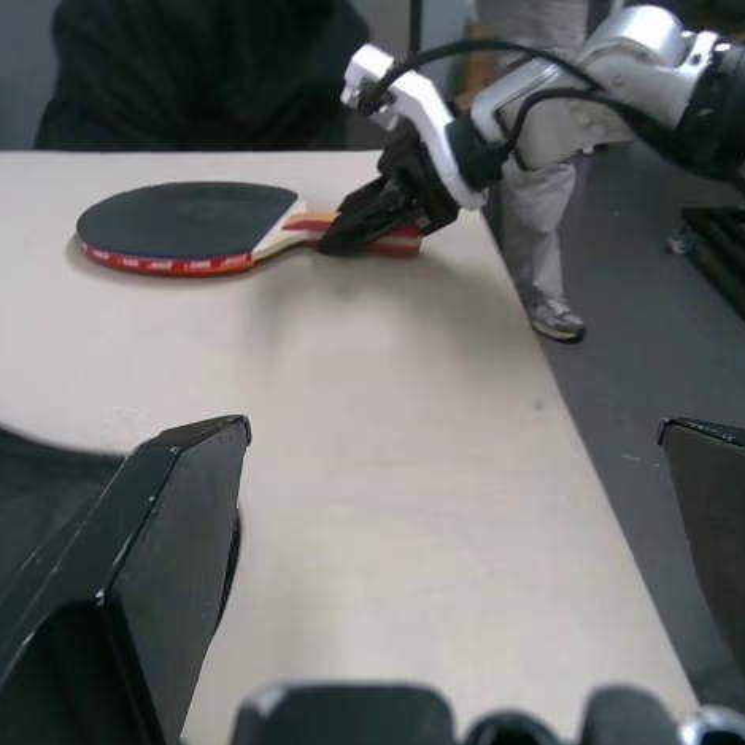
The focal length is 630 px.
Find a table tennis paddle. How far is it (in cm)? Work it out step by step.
Location: (173, 229)
Edges: (77, 229), (326, 229)
Apparent size = 326 - 77 = 249 px
Real size: about 17.8 cm
Distance from the camera = focal length * real size / apparent size = 630 * 17.8 / 249 = 45.0 cm
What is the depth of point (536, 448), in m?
0.30
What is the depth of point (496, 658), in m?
0.22
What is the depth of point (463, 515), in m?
0.27
